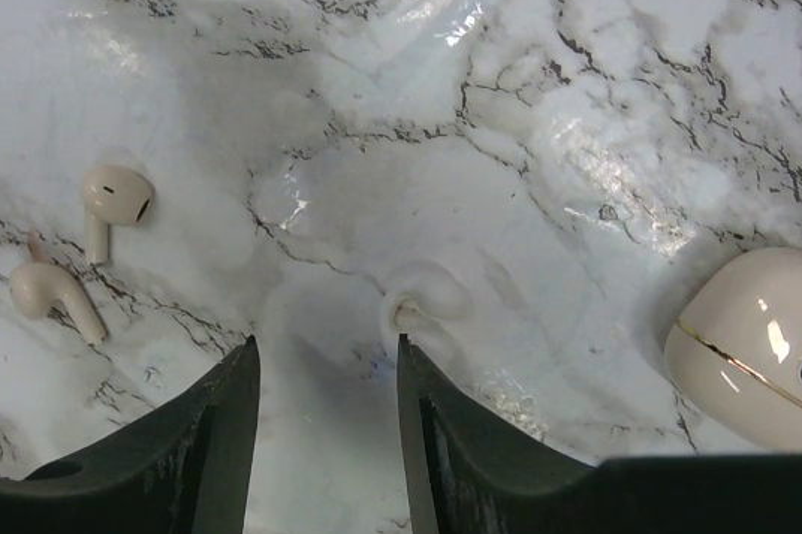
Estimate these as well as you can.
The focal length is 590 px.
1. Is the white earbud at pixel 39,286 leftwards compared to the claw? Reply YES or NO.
YES.
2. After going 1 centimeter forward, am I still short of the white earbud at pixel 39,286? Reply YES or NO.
YES.
